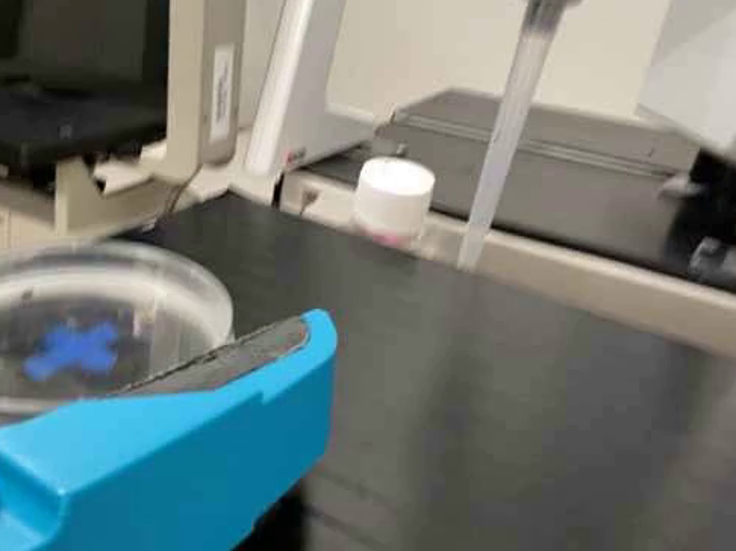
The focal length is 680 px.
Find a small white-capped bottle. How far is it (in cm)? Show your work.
Location: (394, 194)
Opposite edges: (356, 186), (428, 210)
Size in the image = √((428 - 356)² + (210 - 186)²) = 76 px
True size ≈ 3.9 cm
Depth = focal length × true size / size in the image = 680 × 3.9 / 76 = 34.9 cm
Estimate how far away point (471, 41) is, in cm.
110.5
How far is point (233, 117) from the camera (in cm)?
40.1
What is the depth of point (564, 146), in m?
0.663
